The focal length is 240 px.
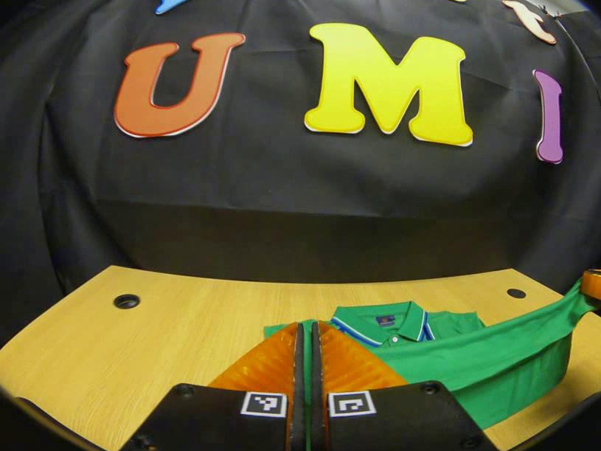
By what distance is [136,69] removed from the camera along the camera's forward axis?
0.33 m

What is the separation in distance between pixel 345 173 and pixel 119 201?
1.566 feet

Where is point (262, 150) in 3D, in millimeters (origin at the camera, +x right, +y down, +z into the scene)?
(-69, -153, 404)

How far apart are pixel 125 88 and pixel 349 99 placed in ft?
1.65

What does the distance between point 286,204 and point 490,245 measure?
1.857 feet

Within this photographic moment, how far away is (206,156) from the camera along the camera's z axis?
0.40 meters

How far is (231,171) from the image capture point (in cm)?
40.9

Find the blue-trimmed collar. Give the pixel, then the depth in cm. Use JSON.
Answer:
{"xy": [384, 320], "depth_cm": 34.2}

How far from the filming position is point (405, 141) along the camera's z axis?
40.5 centimetres

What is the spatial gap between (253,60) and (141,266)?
56.0cm

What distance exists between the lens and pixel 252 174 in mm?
413

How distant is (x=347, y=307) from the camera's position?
0.39m

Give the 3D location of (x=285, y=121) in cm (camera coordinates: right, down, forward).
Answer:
(-2.9, -21.5, 39.3)

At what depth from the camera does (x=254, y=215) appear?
1.415 feet

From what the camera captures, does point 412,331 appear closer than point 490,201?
Yes

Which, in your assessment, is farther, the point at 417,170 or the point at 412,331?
the point at 417,170

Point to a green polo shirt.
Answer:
(483,370)

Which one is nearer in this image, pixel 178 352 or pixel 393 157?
pixel 178 352

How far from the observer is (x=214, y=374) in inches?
8.86

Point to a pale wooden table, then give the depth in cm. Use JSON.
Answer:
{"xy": [181, 338], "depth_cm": 28.0}
